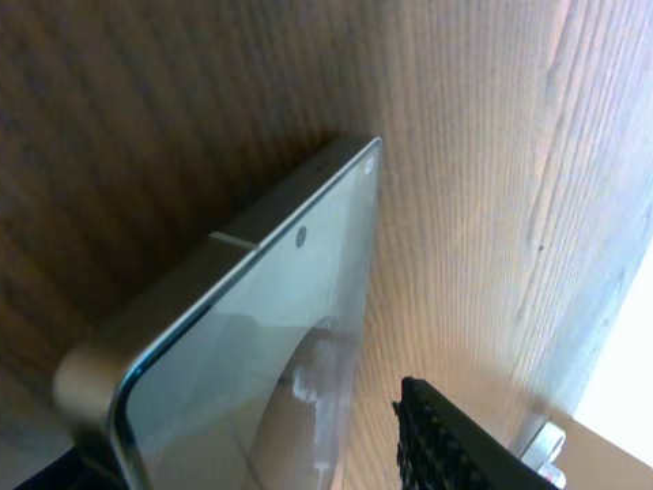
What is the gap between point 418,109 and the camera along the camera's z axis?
0.116 metres

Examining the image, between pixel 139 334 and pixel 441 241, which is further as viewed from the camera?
pixel 441 241

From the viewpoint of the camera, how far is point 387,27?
9.5 cm

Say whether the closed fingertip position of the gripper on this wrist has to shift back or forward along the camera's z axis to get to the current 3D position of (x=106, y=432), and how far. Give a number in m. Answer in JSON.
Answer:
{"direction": "back", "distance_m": 0.033}

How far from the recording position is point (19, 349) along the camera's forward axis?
68 millimetres

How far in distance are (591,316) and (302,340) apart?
1.740 ft

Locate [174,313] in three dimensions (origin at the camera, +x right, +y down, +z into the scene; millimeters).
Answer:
(-24, 11, 69)

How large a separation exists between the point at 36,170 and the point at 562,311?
16.35 inches

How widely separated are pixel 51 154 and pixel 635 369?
0.981 meters

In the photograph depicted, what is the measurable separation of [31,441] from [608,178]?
331 mm

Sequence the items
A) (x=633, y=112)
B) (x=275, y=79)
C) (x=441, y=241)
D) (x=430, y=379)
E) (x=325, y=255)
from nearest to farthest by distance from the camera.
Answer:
(x=275, y=79) < (x=325, y=255) < (x=441, y=241) < (x=430, y=379) < (x=633, y=112)

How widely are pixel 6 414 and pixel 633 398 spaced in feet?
3.468

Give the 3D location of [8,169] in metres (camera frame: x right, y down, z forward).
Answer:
(-0.043, -0.010, 0.057)

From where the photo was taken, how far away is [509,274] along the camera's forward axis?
0.236 metres

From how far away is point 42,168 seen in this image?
0.196 ft

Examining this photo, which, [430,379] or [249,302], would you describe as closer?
[249,302]

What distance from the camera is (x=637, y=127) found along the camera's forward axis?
290mm

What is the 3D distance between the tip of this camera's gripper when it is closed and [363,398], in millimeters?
85

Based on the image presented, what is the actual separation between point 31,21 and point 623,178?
373mm

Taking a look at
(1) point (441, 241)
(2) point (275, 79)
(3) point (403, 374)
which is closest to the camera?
(2) point (275, 79)

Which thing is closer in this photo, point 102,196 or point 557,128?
point 102,196

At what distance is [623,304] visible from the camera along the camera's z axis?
72.3cm

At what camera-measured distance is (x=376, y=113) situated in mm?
105

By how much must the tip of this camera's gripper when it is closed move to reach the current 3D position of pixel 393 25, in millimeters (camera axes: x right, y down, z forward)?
(21, -81, 1)

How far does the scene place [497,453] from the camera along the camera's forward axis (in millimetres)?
65

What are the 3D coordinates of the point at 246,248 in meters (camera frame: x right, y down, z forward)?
(-0.015, 0.001, 0.080)

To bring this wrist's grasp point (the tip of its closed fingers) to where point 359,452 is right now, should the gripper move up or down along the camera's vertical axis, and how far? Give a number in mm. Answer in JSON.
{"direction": "down", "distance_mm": 59}
